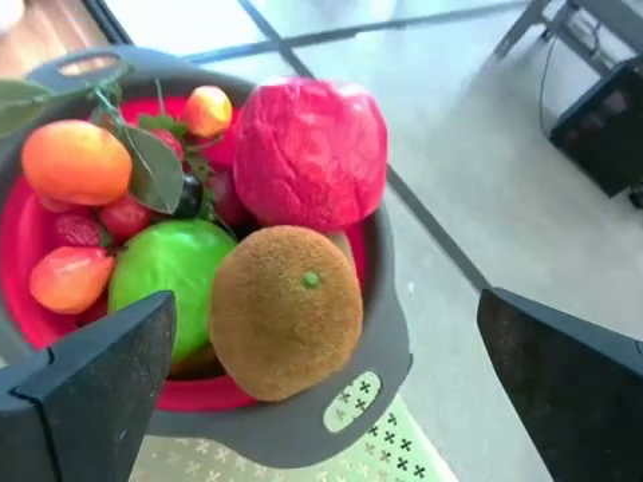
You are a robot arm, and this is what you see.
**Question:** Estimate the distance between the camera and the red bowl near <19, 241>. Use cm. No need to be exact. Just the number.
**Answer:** 19

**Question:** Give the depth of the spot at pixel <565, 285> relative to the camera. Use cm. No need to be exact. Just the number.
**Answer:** 180

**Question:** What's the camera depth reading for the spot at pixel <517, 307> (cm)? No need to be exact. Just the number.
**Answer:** 9

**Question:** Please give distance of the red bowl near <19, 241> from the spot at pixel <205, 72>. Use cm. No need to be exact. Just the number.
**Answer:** 14

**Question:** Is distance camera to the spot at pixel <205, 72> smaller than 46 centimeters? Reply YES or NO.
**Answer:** YES

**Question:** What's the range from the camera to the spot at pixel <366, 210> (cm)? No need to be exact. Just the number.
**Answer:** 21

